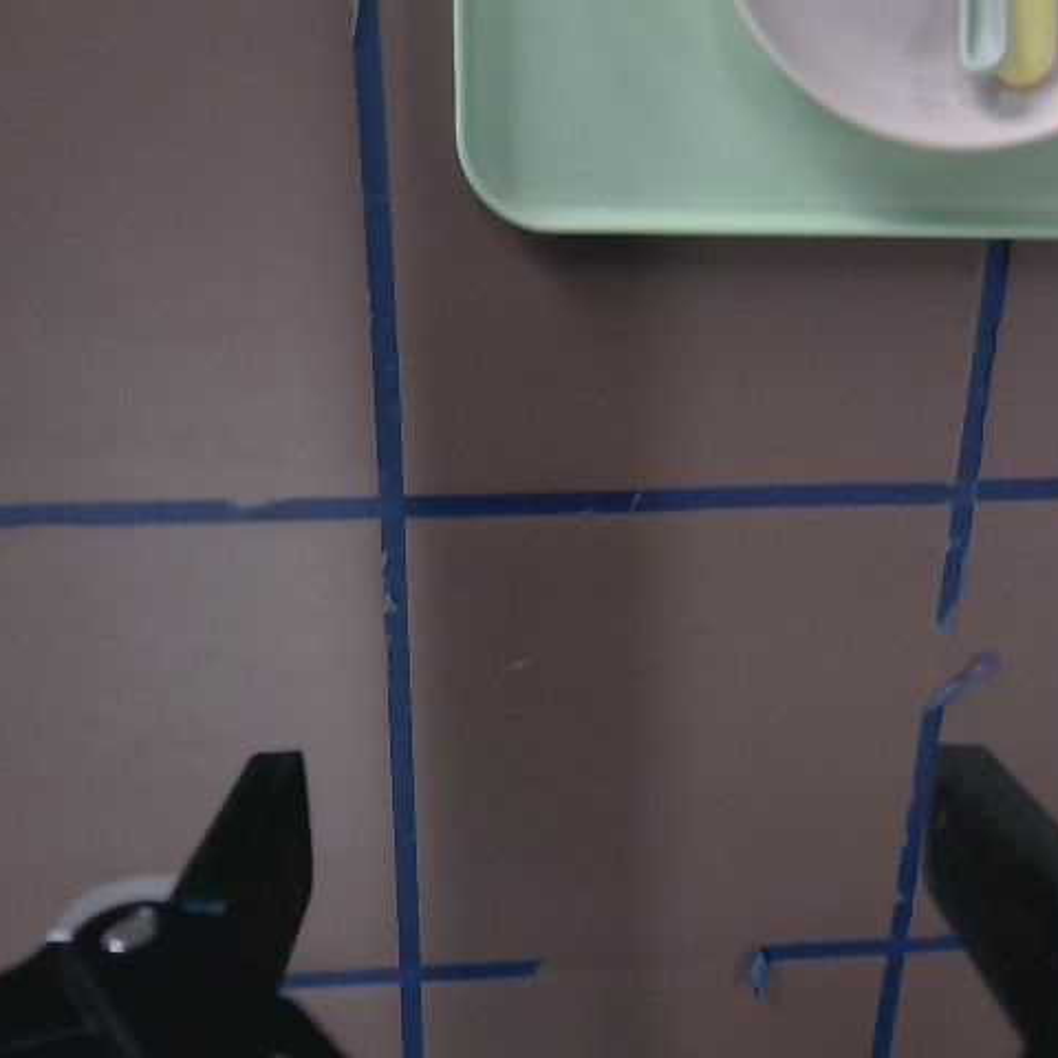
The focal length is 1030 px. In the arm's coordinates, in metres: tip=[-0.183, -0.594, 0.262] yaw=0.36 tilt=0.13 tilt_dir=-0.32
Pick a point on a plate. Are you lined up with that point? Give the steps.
Plate: at (878, 60)
Spot straight below the gripper: (514, 436)
Error right in the picture ≈ 0.135 m
Error up in the picture ≈ 0.135 m
Picture right, in the arm's axes = (cos(yaw), sin(yaw)) = (cos(0.36), sin(0.36)) = (0.936, 0.352)
Picture up, in the arm's axes = (-sin(yaw), cos(yaw)) = (-0.352, 0.936)
Move = error right × picture right + error up × picture up = 0.135 × (0.936, 0.352) + 0.135 × (-0.352, 0.936) = (0.079, 0.174) m
Goal = tip + move = (-0.183, -0.594) + (0.079, 0.174) = (-0.104, -0.420) m
Length of the move = √(0.079² + 0.174²) = 0.191 m
Lined up (within 0.02 m)? 0.191 ≥ 0.02, so no
